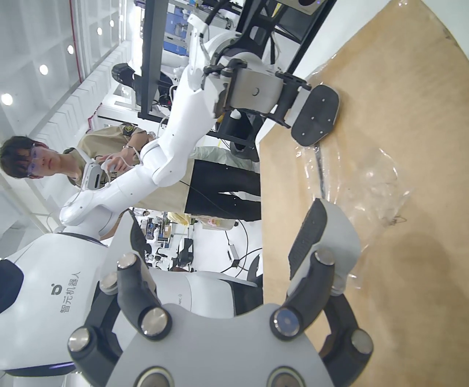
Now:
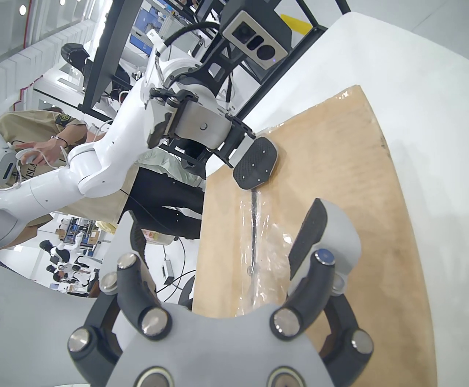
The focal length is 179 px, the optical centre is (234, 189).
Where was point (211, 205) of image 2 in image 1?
[269, 169]
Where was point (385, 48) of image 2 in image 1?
out of view
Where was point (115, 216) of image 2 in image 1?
[182, 206]
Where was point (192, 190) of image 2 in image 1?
[246, 173]
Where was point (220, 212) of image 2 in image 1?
[277, 170]
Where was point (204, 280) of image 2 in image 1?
[271, 236]
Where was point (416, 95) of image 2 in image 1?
out of view
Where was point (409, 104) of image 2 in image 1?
out of view
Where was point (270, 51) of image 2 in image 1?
out of view
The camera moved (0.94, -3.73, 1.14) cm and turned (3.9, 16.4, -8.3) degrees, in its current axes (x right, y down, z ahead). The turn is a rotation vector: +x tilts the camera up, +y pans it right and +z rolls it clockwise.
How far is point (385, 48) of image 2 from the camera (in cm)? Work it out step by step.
Match in image 1: out of view, so can't triangulate
Depth by eye ~ 29.6 cm
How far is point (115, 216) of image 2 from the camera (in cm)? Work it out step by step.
Match in image 1: (182, 206)
Lens distortion: small
Corrected for the turn = (182, 206) rotated by (-3.9, -16.4, 8.3) degrees = (116, 209)
Parallax in y = 209 - 216 = -7 px, too small to triangulate
Depth by eye ~ 73.6 cm
